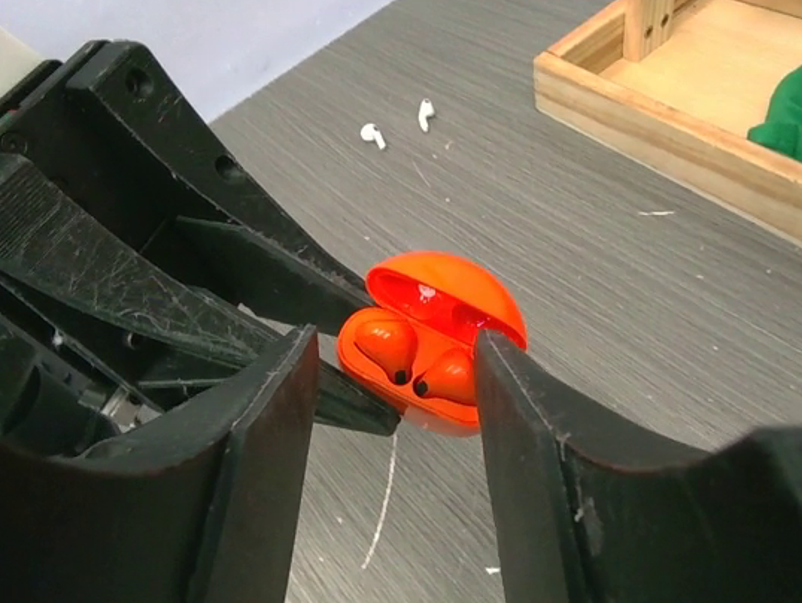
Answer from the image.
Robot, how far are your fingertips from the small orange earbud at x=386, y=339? about 7 millimeters
